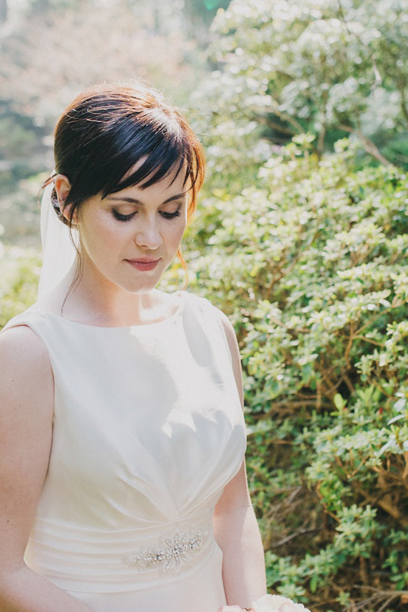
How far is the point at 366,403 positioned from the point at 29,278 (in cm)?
615

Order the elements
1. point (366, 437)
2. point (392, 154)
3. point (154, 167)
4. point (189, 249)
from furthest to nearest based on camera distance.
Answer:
point (392, 154) → point (189, 249) → point (366, 437) → point (154, 167)

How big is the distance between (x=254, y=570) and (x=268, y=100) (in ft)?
10.0

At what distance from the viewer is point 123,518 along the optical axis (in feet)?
4.96

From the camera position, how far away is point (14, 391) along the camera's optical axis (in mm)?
1417

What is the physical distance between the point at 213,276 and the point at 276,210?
413mm

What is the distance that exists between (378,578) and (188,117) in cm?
284

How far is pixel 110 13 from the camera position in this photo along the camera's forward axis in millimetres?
18108

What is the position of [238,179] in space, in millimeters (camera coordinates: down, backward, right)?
(-758, -4596, 202)

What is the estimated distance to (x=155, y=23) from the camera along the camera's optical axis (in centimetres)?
2408

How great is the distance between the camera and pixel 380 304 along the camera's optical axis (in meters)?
2.64

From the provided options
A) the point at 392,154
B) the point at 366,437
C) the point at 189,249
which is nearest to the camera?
the point at 366,437

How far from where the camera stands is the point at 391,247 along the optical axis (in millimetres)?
2707

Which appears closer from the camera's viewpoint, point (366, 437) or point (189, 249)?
point (366, 437)

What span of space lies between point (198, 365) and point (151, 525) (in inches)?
16.7

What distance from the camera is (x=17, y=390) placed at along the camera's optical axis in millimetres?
1420

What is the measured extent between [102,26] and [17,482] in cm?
1716

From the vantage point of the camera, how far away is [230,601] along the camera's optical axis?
178 cm

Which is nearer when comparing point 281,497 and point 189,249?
point 281,497

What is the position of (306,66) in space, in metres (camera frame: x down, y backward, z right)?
(-1.35, -4.42, 0.58)

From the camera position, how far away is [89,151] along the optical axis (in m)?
1.56

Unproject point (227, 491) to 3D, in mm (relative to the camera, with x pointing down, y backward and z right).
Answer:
(469, -1875, 59)

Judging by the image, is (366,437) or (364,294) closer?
(366,437)
